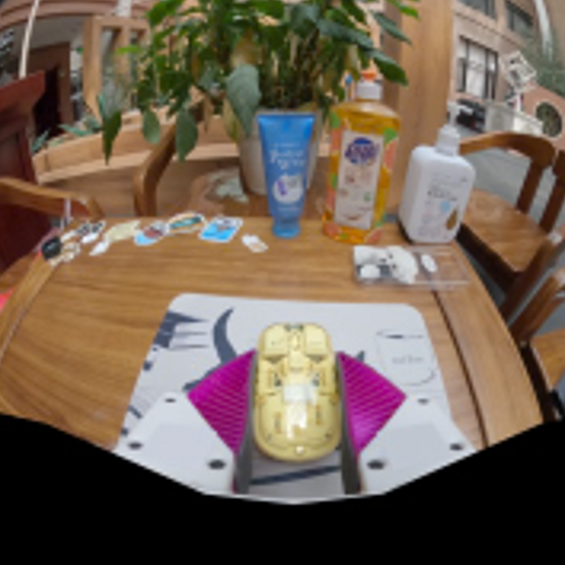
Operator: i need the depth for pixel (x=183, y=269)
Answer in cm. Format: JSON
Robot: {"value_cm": 32.2}
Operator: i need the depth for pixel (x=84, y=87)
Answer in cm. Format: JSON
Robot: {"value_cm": 303.0}
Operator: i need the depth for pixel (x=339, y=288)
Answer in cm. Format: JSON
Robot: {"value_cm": 29.9}
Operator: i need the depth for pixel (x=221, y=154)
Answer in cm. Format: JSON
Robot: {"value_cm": 129.0}
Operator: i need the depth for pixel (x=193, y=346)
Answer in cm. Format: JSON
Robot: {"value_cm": 24.2}
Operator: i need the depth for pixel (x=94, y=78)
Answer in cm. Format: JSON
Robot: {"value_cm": 299.7}
